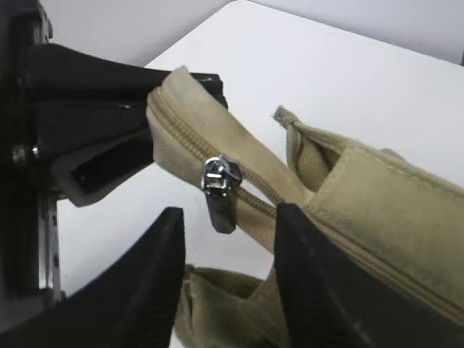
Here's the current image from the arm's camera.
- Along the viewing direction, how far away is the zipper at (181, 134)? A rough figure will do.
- 13 cm.
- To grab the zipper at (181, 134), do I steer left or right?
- Left.
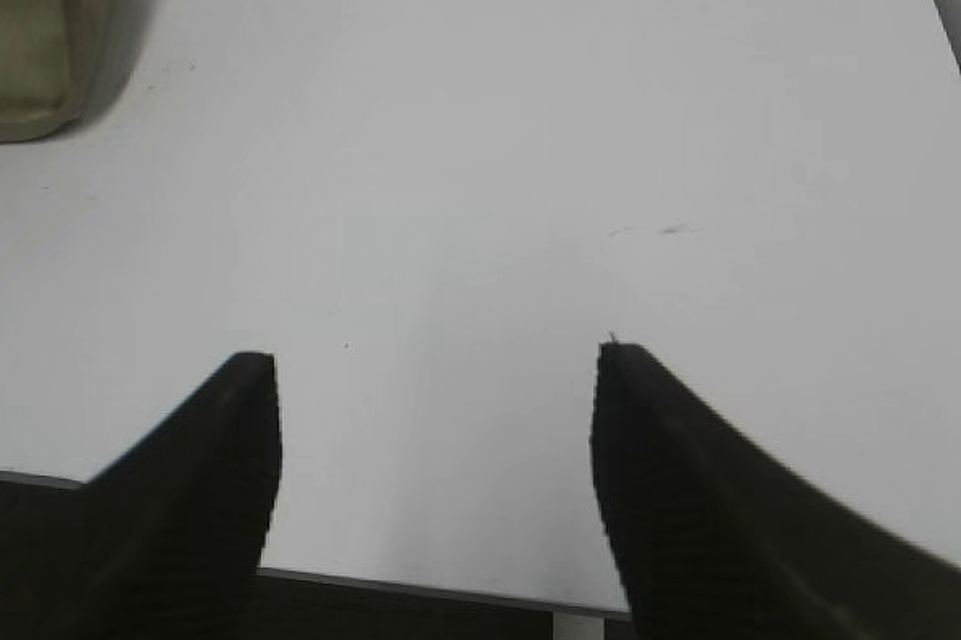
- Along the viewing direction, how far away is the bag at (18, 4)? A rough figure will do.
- 37 cm.
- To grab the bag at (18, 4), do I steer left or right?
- Left.
